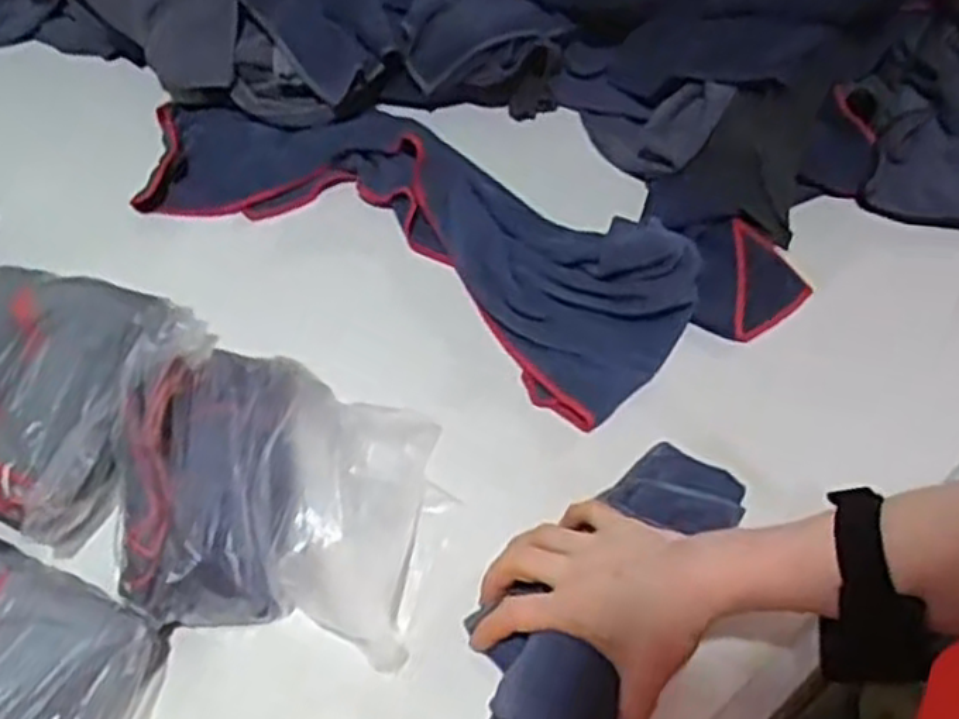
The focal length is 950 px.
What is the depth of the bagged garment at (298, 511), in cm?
60.3
